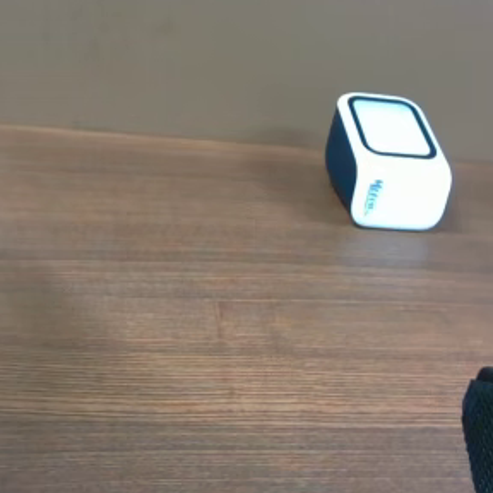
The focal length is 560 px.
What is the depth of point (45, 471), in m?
0.268
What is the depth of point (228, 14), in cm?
56.9
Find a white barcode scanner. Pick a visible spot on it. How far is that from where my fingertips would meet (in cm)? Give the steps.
Where the fingertips would meet: pixel (177, 401), depth ≈ 9.5 cm
White barcode scanner: pixel (389, 168), depth ≈ 48.2 cm
Ahead = object depth - fingertip depth = 48.2 - 9.5 = 38.7 cm
Right of the fingertips ≈ 18.0 cm
Down from the fingertips ≈ -6.5 cm
Straight-line distance = √(ahead² + right² + down²) = √(38.7² + 18.0² + (-6.5)²) = 43.2 cm
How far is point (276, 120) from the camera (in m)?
0.634
